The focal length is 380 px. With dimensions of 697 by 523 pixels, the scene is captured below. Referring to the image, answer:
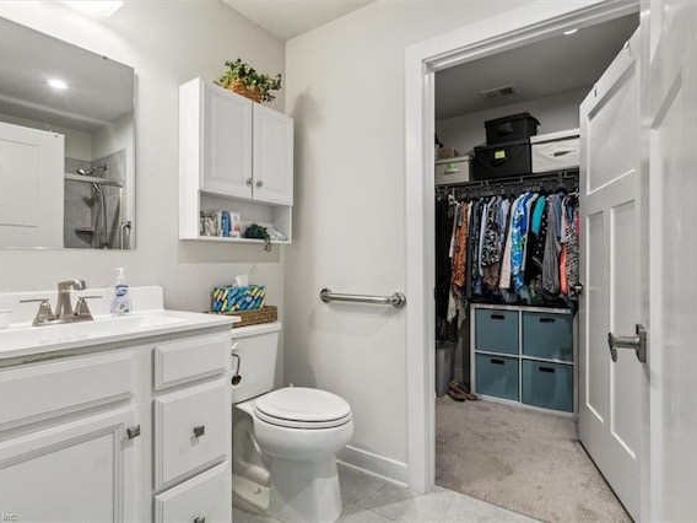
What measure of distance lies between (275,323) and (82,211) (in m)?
0.98

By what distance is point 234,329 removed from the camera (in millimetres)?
1873

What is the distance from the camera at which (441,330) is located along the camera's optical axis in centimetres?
318

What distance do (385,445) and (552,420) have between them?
1.44 m

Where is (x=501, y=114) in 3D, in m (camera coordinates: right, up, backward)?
(1.41, 1.35, -3.47)

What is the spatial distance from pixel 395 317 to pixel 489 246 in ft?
4.59

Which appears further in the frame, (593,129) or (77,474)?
(593,129)

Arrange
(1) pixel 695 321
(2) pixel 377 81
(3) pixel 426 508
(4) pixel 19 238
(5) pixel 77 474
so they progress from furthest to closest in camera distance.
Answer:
(2) pixel 377 81
(3) pixel 426 508
(4) pixel 19 238
(5) pixel 77 474
(1) pixel 695 321

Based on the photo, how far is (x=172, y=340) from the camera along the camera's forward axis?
1.30 metres

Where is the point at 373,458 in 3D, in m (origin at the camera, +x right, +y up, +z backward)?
(0.13, -1.02, -1.99)

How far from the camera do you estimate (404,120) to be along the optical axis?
1898mm

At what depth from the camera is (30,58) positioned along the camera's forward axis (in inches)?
57.4

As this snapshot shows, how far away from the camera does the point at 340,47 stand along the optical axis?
85.0 inches

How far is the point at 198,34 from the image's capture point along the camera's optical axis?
197cm

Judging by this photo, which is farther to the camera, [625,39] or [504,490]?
[625,39]

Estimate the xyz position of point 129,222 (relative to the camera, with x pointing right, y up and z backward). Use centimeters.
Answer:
(-93, 17, -169)

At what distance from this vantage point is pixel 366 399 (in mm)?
2054

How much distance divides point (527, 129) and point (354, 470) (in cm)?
274

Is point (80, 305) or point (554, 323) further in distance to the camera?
point (554, 323)

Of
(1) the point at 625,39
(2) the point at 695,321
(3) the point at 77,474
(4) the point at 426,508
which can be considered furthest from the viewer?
(1) the point at 625,39

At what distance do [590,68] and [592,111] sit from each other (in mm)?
1126

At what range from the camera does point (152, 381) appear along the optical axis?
125cm

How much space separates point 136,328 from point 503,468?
6.25 ft
